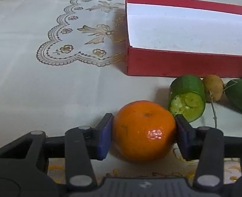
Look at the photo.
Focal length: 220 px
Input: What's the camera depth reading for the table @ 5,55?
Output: 25.2 cm
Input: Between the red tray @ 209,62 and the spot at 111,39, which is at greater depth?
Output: the spot at 111,39
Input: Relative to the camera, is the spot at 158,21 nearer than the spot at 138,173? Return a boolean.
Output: false
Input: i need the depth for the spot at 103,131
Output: 11.9 cm
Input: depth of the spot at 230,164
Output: 14.3 cm
